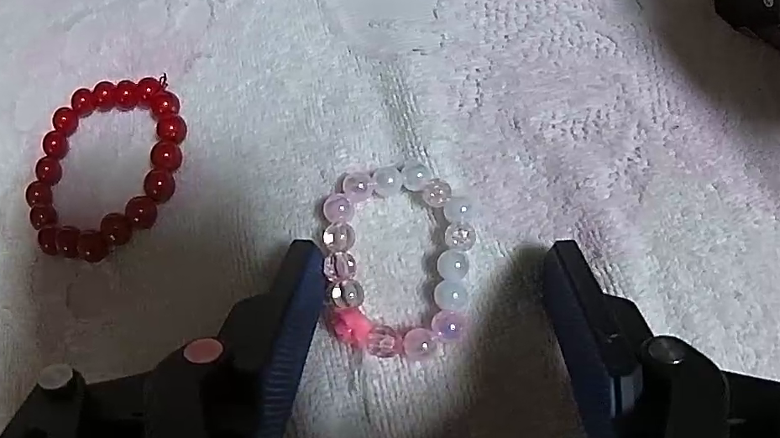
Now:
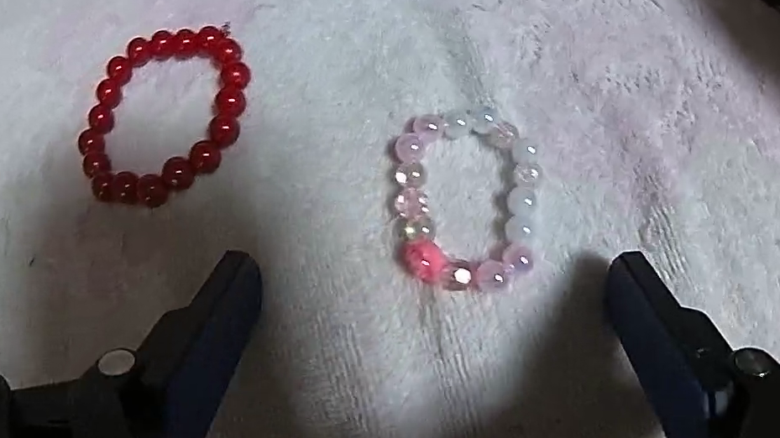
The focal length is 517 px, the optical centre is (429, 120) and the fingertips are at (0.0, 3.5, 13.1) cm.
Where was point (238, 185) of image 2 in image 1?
[172, 241]
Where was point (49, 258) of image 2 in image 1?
[3, 306]
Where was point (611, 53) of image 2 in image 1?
[558, 96]
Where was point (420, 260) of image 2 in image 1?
[344, 328]
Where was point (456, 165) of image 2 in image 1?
[387, 225]
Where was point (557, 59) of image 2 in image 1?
[499, 105]
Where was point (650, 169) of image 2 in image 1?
[594, 223]
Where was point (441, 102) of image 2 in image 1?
[375, 157]
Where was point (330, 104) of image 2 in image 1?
[263, 160]
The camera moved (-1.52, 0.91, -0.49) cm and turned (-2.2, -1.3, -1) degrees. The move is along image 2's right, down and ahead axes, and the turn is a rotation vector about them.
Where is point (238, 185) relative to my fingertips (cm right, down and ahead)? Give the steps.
Match in image 1: (172, 241)
Lens distortion: too large to triangulate
Estimated depth: about 13.1 cm
Right of the camera: about -5.1 cm
Down from the camera: about 1.7 cm
From the fingertips = (right, down, depth) - fingertips = (-5.1, 1.7, 13.1) - (0.0, 3.5, 13.1) = (-5.1, -1.8, 0.0) cm
Between the fingers? no
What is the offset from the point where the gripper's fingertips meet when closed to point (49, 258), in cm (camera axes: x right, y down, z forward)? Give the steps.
Match in image 1: (3, 306)
Lens distortion: too large to triangulate
Estimated depth: about 11.7 cm
Right of the camera: about -11.1 cm
Down from the camera: about 4.0 cm
From the fingertips = (right, down, depth) - fingertips = (-11.1, 4.0, 11.7) - (0.0, 3.5, 13.1) = (-11.1, 0.5, -1.4) cm
Between the fingers? no
